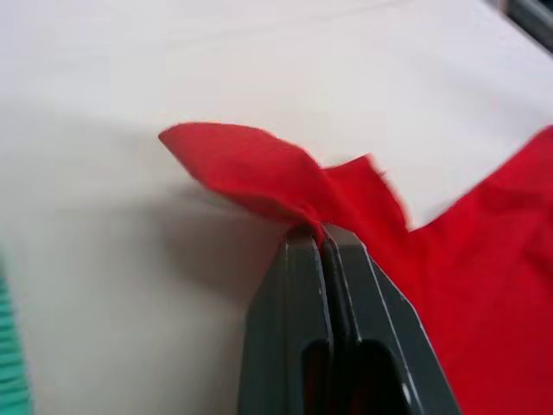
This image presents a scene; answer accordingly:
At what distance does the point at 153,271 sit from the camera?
102mm

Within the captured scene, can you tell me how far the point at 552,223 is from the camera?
6.17 inches

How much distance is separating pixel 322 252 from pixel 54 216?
84mm

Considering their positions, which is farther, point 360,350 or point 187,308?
point 187,308

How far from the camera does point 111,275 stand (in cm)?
9.9

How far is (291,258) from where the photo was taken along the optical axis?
0.07 metres

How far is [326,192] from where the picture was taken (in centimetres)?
10.3

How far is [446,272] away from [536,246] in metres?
0.06

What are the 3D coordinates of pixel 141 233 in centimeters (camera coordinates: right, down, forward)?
(-4.3, 0.9, 10.7)

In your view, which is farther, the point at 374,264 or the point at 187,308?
the point at 187,308

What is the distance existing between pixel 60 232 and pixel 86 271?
1.5 centimetres

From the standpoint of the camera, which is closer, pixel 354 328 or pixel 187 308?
pixel 354 328

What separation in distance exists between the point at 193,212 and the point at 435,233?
91 mm

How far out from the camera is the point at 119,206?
0.11 metres

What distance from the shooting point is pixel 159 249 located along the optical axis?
10.6cm

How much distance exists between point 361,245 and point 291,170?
37 mm

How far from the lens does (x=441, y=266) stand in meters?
0.12

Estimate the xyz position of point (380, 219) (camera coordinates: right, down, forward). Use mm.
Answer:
(36, 4, 119)

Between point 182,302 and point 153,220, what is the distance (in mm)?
29

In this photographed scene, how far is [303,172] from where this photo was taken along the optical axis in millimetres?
101

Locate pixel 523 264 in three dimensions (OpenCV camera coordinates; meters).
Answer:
(0.102, 0.024, 0.139)
